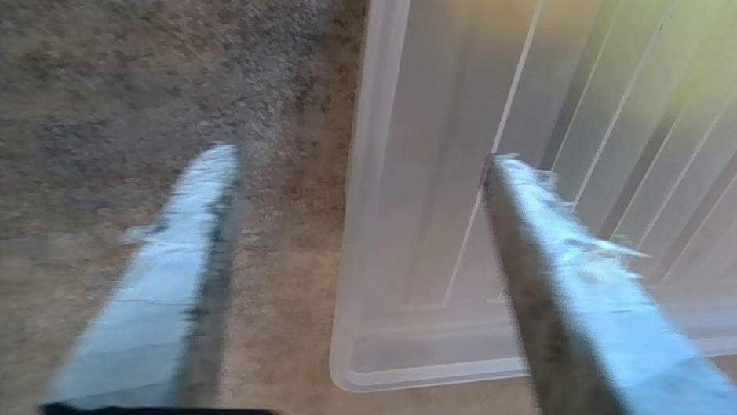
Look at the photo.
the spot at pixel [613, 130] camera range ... 9 in
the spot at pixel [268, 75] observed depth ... 8 in
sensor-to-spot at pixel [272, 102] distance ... 8 in
